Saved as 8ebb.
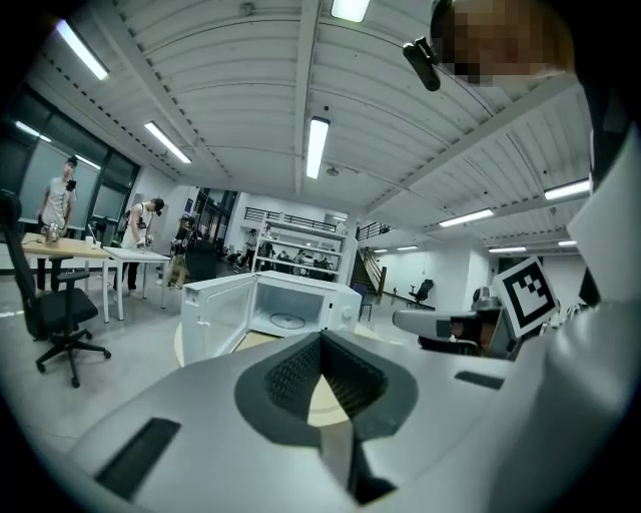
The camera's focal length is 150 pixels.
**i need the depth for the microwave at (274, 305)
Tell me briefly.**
That's 80 cm.

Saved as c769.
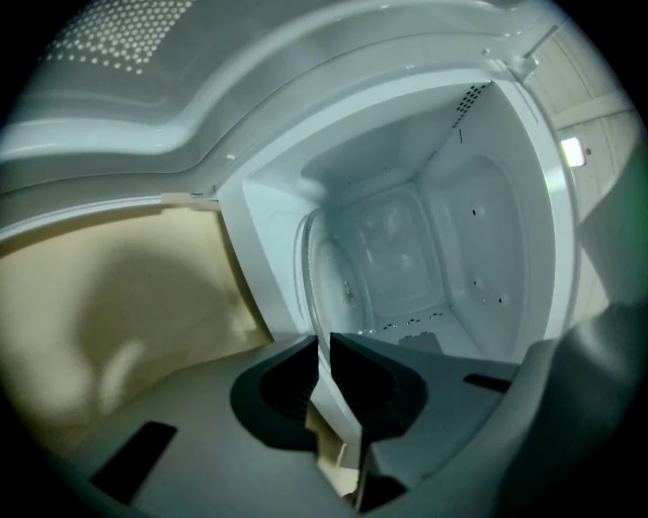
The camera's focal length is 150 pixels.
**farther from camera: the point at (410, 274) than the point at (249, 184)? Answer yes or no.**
yes

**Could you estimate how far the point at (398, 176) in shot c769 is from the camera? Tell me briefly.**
About 23 cm.

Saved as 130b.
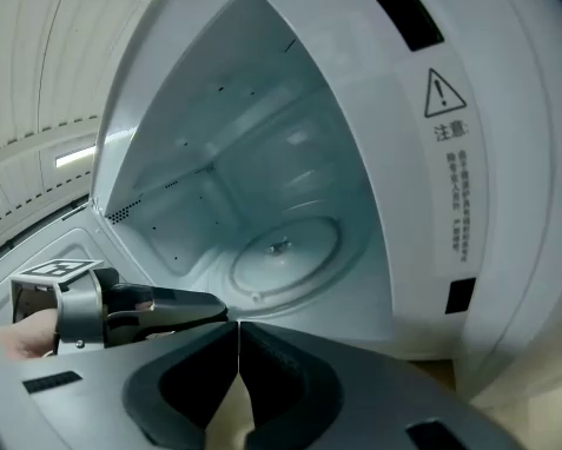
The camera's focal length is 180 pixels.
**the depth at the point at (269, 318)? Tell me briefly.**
Depth: 16 cm.

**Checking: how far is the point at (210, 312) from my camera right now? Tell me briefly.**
Close to 13 cm.

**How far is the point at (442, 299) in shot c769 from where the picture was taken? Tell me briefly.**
Around 28 cm.

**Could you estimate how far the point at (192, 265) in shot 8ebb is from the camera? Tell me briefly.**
Estimated at 159 cm.

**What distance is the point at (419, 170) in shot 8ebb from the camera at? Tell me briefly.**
Maybe 200 cm.

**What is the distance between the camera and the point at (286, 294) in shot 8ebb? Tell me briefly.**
Approximately 82 cm.

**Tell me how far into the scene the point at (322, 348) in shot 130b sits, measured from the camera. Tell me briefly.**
Roughly 7 cm from the viewpoint.

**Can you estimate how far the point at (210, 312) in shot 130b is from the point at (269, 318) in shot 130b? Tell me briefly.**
~6 cm

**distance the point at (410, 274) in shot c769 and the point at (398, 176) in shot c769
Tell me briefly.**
roughly 20 cm

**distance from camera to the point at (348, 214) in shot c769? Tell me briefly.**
About 31 cm from the camera.

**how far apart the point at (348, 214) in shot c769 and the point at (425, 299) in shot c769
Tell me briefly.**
Looks like 25 cm.

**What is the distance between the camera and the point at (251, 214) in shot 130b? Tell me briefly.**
Somewhere near 39 cm.

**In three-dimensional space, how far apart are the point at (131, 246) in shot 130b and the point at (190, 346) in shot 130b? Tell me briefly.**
I'd say 22 cm.

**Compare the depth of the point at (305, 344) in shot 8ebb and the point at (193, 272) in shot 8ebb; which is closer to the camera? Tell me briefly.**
That's the point at (305, 344) in shot 8ebb.

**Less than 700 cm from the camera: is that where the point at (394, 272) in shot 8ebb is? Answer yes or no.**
yes

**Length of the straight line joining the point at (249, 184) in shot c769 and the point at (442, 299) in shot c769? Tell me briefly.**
Straight line: 39 cm.

